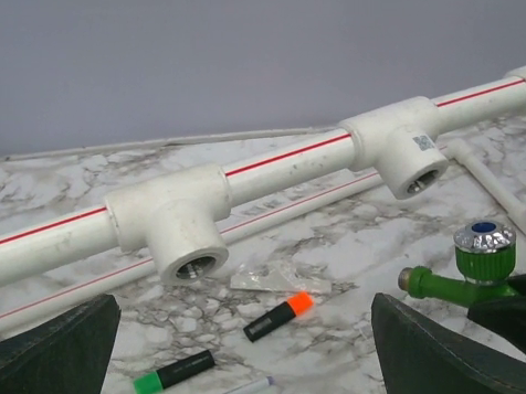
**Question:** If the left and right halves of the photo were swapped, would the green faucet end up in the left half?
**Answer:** Yes

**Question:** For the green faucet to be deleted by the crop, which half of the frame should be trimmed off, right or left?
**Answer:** Right

